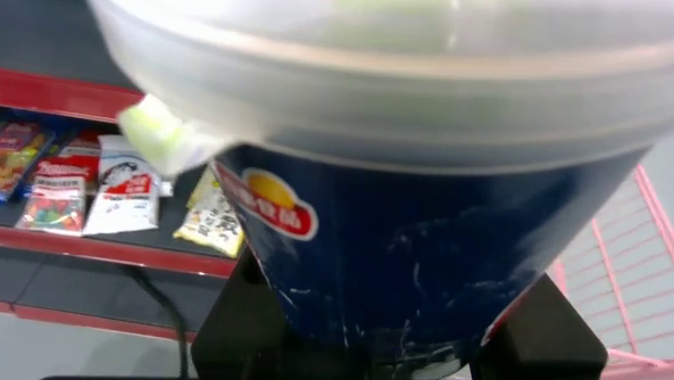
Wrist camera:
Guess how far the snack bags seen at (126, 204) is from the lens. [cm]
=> 76.2 cm
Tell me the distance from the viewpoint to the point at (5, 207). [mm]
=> 764 mm
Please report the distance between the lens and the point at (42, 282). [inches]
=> 43.1 in
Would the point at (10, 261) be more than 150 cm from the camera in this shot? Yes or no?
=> no
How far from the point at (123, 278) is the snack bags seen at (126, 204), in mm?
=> 466 mm
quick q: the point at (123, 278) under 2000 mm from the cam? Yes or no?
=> yes
